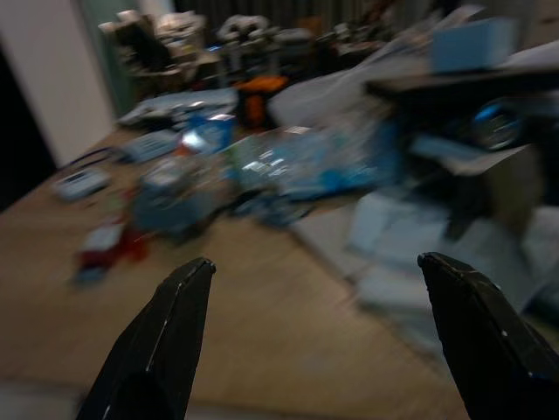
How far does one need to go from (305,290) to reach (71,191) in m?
0.38

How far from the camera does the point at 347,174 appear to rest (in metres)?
0.45

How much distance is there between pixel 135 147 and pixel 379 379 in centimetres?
54.3

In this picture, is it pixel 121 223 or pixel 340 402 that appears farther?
pixel 121 223

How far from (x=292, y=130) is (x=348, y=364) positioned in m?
0.34

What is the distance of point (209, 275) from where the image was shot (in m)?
0.11

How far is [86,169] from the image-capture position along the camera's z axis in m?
0.59

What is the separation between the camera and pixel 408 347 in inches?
10.61

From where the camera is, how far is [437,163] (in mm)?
400

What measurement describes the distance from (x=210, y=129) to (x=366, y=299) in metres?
0.41

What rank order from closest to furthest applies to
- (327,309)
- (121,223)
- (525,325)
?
(525,325) < (327,309) < (121,223)

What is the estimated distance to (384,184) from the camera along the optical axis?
1.438ft

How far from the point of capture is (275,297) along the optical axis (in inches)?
12.83

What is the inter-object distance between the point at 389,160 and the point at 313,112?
0.443ft

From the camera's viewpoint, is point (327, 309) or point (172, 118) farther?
point (172, 118)

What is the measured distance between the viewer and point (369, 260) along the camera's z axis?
34.3 cm

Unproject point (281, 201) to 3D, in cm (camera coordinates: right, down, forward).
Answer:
(-0.3, -0.7, 44.3)

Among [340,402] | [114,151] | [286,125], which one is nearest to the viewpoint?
[340,402]

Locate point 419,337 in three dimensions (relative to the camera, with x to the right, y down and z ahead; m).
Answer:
(0.104, 0.100, 0.273)

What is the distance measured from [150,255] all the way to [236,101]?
1.150ft

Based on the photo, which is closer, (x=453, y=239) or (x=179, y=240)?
(x=453, y=239)

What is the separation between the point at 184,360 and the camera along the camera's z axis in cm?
8.2

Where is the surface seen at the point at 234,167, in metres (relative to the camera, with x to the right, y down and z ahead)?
(-0.063, -0.050, 0.454)
